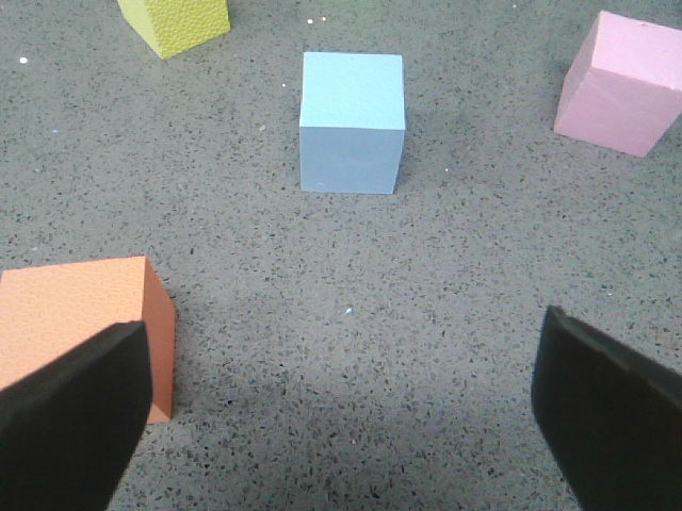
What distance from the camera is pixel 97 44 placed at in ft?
1.31

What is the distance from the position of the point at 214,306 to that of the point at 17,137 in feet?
0.61

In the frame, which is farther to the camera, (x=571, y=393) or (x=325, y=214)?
(x=325, y=214)

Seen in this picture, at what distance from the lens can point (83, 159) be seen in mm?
340

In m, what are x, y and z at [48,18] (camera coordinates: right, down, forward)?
(-0.230, -0.167, 0.412)

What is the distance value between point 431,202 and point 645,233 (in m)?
0.13

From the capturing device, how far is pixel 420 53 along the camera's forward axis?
409 mm

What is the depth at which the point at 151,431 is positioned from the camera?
0.26m

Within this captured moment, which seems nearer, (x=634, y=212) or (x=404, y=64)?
(x=634, y=212)

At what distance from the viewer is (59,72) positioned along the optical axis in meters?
0.38

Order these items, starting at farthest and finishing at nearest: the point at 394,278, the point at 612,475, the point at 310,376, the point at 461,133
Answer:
1. the point at 461,133
2. the point at 394,278
3. the point at 310,376
4. the point at 612,475

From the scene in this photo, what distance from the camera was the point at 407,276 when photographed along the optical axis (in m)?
0.30

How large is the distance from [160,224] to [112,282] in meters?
0.09

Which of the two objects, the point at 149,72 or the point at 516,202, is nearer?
the point at 516,202

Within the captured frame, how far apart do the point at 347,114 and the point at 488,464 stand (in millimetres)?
193

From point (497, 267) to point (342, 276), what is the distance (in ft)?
0.30

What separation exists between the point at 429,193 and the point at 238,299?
0.455 feet

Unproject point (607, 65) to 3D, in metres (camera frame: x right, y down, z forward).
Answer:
(0.161, -0.101, 0.320)

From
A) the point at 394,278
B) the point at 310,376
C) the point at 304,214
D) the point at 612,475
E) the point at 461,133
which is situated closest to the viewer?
the point at 612,475

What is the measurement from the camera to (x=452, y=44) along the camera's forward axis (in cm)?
41.7

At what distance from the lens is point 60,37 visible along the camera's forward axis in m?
0.40

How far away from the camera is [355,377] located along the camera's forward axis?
0.27m

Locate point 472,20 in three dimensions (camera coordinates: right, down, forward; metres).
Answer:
(0.108, -0.174, 0.433)
